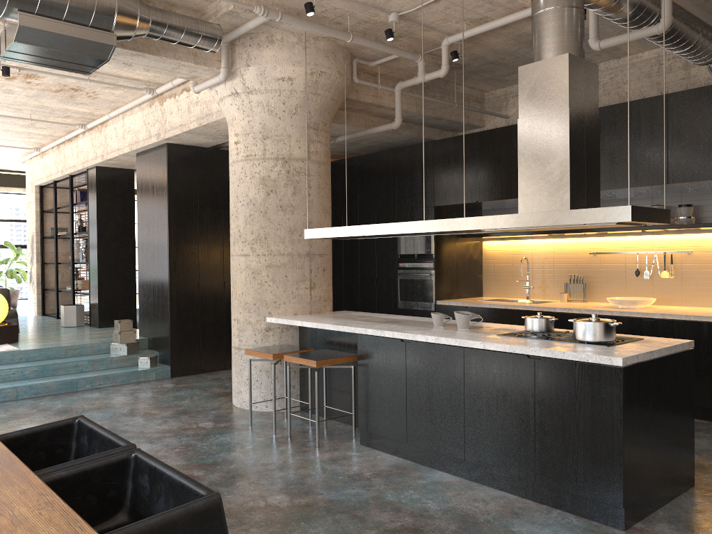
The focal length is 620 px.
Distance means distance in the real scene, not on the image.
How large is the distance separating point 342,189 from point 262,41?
3708mm

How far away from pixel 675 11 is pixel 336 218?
549cm

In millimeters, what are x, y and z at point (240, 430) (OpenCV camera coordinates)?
(-1022, 1445, 5442)

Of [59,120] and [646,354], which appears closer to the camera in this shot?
[646,354]

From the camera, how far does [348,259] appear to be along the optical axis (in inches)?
365

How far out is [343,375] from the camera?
5643 mm

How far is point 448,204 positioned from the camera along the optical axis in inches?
307

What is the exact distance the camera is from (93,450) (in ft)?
9.37

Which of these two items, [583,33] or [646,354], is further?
[583,33]

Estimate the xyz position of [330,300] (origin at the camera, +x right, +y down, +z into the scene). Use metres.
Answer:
(-0.27, 0.36, 6.51)

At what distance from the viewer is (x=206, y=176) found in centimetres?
825

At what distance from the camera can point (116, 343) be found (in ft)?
26.1

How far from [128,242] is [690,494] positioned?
8687 mm

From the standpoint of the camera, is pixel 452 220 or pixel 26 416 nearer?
pixel 452 220

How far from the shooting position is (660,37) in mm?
5139

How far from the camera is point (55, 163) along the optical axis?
11.1 meters

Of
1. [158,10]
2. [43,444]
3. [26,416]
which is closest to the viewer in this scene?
[43,444]

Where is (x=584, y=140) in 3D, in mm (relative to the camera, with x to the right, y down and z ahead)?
(1478, -817, 3989)

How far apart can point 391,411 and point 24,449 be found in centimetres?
257

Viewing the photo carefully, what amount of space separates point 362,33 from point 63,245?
8.86 meters

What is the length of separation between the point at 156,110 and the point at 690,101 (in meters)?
6.00

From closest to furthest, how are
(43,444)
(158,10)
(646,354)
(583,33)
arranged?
(43,444), (646,354), (583,33), (158,10)

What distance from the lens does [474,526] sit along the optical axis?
345 centimetres
